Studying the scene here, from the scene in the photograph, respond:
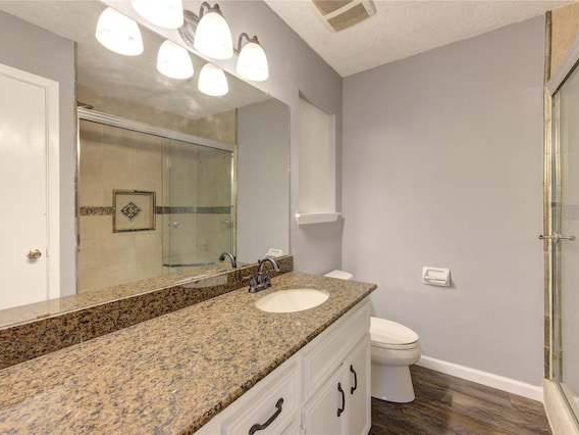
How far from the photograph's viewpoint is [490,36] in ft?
5.94

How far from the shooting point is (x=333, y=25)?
1694mm

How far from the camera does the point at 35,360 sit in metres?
0.73

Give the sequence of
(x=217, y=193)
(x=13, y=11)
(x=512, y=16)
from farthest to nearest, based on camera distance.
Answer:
(x=512, y=16) → (x=217, y=193) → (x=13, y=11)

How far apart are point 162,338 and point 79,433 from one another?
0.36m

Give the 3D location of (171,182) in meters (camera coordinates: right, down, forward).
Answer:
(-0.49, -0.15, 1.15)

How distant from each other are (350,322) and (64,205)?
1128 mm

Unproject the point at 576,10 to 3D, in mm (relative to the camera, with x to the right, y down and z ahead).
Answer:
(1698, -1220, 1554)

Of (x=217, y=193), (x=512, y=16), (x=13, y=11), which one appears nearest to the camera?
(x=13, y=11)

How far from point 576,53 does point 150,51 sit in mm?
1965

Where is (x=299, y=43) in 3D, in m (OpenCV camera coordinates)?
(0.07, -1.20, 1.89)

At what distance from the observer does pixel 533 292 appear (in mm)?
1694

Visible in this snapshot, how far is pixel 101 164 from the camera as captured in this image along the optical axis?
0.91 meters

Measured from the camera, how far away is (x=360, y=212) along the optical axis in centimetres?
236

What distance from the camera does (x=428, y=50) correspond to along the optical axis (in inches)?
79.9

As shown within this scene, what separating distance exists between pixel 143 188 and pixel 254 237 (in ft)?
2.27

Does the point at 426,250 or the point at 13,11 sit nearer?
the point at 13,11

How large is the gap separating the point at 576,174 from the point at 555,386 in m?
1.25

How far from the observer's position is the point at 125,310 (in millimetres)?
937

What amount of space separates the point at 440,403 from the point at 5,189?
90.0 inches

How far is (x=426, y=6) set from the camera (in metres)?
1.60

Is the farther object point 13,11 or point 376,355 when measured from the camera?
point 376,355
